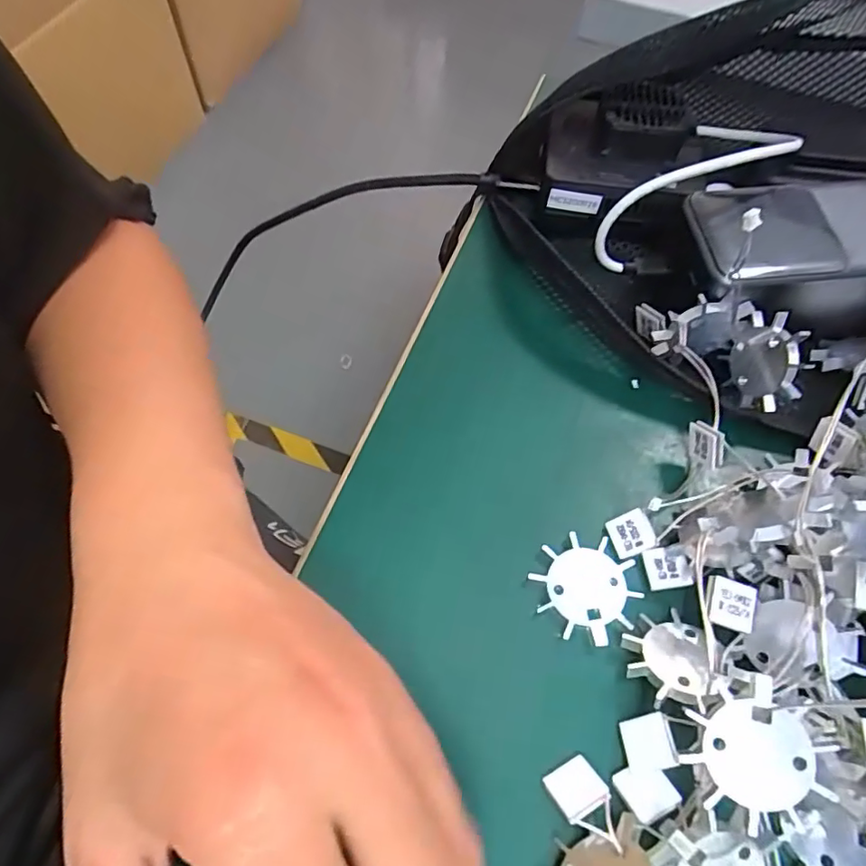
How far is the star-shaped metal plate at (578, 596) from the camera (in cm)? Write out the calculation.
Edge pixels: (542, 546), (633, 627)
Actual span ≈ 4.6 cm
Apparent span = sqrt((633 - 542)^2 + (627 - 546)^2) = 122 px
Focal length ≈ 580 px
Depth = focal length * actual span / apparent span = 580 * 4.6 / 122 = 21.9 cm
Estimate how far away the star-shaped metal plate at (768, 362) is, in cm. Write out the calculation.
Edge pixels: (760, 312), (760, 412)
Actual span ≈ 4.2 cm
Apparent span = 412 - 312 = 100 px
Depth = focal length * actual span / apparent span = 580 * 4.2 / 100 = 24.4 cm
